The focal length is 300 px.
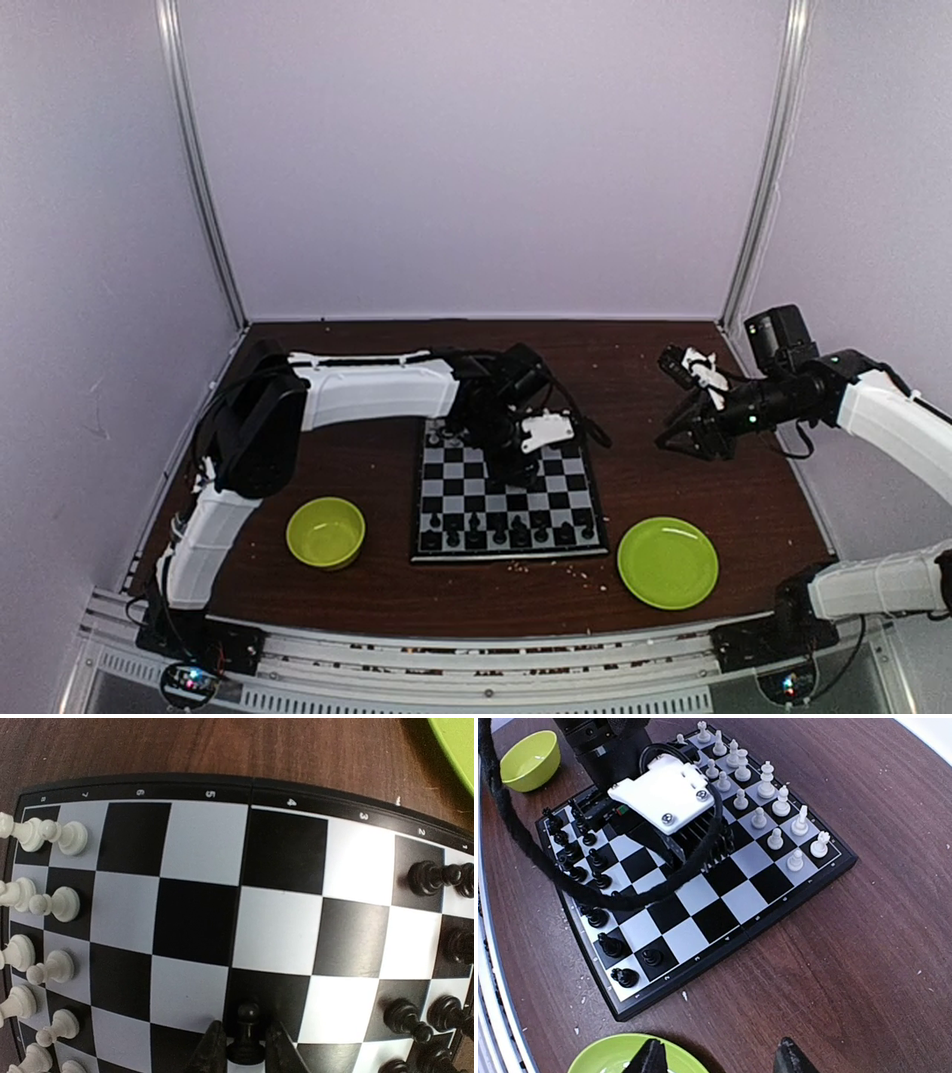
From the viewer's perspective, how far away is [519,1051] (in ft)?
0.812

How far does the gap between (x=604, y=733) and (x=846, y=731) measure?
1.239 ft

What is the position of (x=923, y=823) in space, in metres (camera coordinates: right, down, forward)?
(0.266, -0.091, 0.310)

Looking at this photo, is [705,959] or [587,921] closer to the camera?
[705,959]

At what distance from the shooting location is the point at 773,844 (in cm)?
28.9

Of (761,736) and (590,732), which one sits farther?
(761,736)

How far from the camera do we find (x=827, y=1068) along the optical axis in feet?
0.733

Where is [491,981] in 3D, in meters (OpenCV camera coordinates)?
(-0.266, 0.104, 0.277)

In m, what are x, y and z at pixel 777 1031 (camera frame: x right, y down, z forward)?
(0.055, 0.120, 0.241)

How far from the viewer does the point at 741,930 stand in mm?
264

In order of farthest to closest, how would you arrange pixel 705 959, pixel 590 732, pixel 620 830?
pixel 705 959 > pixel 620 830 > pixel 590 732

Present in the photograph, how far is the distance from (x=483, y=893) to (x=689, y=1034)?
0.330 m

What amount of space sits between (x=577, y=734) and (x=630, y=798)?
0.202ft

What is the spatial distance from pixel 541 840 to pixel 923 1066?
0.498 meters

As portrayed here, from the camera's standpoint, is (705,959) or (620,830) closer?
(620,830)

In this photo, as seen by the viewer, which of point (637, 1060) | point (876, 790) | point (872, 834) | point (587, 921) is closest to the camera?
point (637, 1060)

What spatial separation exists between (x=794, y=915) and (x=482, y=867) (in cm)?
42.4

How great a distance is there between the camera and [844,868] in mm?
280

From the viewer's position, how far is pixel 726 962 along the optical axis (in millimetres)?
269

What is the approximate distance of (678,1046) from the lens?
22.7cm

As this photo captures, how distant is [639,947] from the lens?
10.41 inches

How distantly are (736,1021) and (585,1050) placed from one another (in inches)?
5.52

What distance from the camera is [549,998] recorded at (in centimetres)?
26.7
